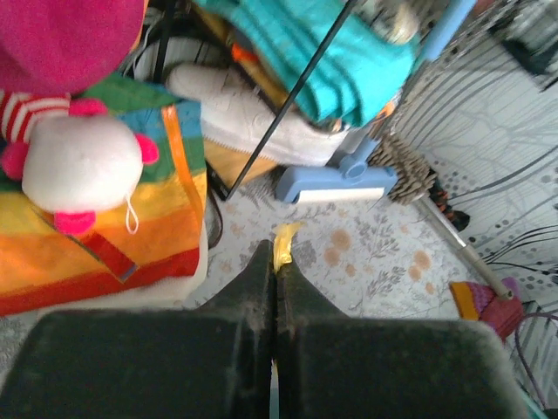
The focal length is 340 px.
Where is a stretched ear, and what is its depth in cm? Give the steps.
Location: (88, 106)
Opposite edges: (70, 106), (105, 106)
Apparent size = 105 - 70 = 35 px
True size ≈ 3.8 cm
Distance from the camera = focal length * true size / apparent size = 340 * 3.8 / 35 = 36.9 cm
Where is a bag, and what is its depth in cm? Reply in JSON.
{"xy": [49, 268], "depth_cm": 33.3}
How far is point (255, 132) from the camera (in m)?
0.514
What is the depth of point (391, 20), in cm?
39.2
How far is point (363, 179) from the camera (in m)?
0.598
